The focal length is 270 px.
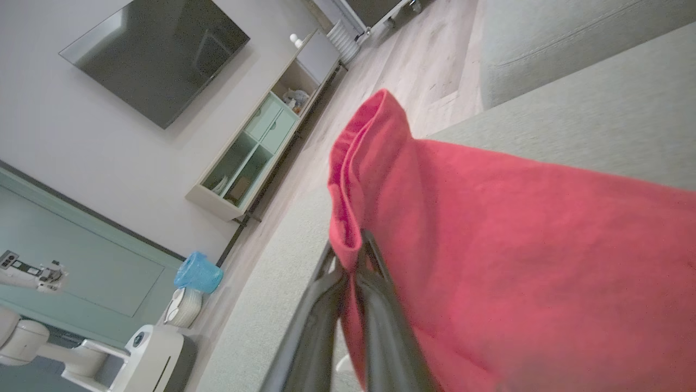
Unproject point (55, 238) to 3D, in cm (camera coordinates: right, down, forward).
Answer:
(-193.3, 13.4, 168.6)

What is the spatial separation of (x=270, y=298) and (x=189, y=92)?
221.2 centimetres

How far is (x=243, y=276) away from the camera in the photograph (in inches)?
64.63

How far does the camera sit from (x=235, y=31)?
2292 millimetres

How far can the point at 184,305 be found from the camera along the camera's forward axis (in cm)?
174.6

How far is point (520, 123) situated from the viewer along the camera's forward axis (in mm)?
241

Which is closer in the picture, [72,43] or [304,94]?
[72,43]

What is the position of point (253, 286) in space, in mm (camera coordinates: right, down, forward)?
(-172, 124, 487)

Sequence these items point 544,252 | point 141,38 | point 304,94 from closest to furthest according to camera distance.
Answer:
1. point 544,252
2. point 141,38
3. point 304,94

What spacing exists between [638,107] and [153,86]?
8.072 feet

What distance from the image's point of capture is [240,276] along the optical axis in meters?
1.670

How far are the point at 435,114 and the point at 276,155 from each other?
1.379m

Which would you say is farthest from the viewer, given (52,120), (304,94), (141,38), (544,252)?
(304,94)

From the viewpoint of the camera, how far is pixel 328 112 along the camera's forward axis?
7.846 ft

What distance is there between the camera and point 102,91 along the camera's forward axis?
172.6 cm

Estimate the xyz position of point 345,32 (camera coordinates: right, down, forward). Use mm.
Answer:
(-30, -1989, 2853)

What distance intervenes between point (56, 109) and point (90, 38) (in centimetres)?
51.4

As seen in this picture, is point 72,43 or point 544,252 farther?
point 72,43

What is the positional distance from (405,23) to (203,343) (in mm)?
2743

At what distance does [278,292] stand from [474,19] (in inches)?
63.73

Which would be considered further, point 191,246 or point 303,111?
point 303,111

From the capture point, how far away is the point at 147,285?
1942 millimetres

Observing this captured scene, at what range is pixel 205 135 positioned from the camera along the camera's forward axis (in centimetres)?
210.9
